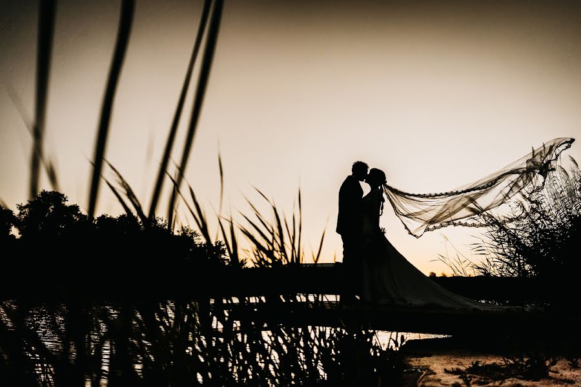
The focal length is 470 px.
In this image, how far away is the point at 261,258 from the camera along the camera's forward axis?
201cm

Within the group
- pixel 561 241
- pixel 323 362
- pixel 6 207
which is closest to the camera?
pixel 6 207

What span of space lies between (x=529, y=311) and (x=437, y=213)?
235 cm

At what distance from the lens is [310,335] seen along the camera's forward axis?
2348 millimetres

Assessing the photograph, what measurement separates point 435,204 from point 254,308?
19.9 feet

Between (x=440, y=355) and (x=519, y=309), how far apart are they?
1.50 m

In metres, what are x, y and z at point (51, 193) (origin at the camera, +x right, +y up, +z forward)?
(-0.30, 0.00, 0.59)

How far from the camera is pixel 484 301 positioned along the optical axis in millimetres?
8367

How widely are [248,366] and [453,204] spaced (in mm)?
6083

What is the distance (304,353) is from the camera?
2289 mm

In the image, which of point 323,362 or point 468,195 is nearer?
point 323,362

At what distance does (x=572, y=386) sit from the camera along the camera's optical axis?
3.29 m

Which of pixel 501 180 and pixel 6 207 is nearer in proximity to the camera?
pixel 6 207

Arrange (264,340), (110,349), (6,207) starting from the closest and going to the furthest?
(6,207), (110,349), (264,340)

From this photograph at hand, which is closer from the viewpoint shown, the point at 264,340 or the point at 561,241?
the point at 264,340

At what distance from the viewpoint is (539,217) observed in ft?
21.2

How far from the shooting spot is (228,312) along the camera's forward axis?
1.83 meters

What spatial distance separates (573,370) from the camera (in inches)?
147

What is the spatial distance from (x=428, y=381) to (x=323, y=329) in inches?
61.3

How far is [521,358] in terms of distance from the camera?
3.94m

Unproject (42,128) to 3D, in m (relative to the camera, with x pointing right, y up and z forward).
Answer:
(-0.25, 0.06, 0.47)

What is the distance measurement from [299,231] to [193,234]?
60 centimetres

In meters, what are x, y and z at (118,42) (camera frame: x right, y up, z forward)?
(-0.16, 0.14, 0.42)
